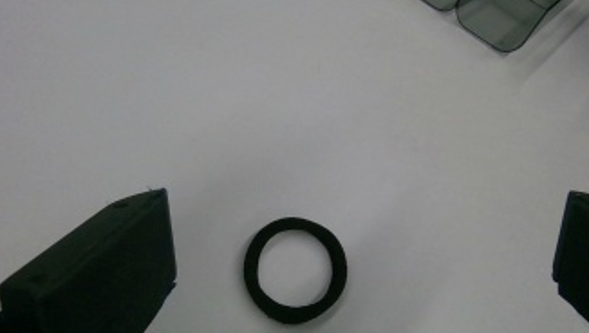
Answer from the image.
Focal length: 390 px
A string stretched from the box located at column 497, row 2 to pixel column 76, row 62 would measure 11.5 inches.
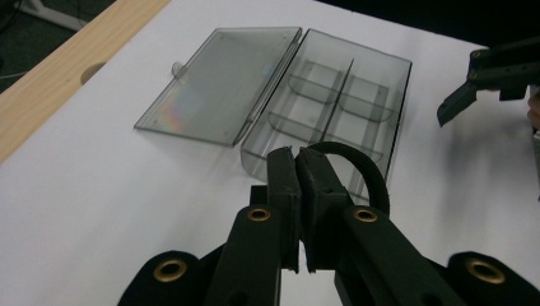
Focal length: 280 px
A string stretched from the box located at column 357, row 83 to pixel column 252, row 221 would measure 12.1 inches.
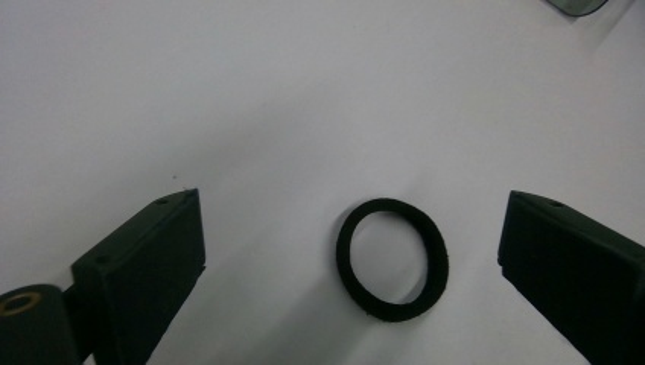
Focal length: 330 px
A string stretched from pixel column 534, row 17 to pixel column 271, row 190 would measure 9.3 inches.
